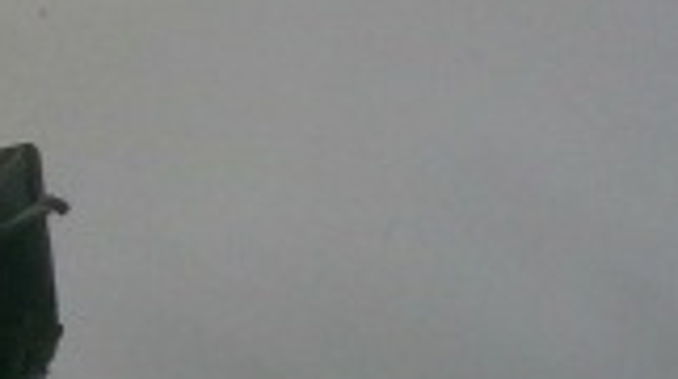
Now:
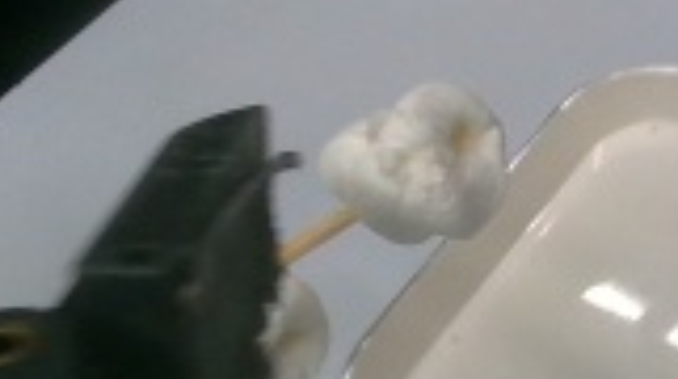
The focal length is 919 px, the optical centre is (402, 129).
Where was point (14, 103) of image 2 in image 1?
out of view
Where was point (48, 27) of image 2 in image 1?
out of view
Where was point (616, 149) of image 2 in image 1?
out of view
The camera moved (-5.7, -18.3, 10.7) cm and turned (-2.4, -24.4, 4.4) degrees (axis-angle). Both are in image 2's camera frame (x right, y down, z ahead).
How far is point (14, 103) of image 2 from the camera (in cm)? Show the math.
In image 1: out of view, so can't triangulate
Estimated depth: about 47.6 cm
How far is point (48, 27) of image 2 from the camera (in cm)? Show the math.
In image 1: out of view, so can't triangulate
Estimated depth: about 84.6 cm
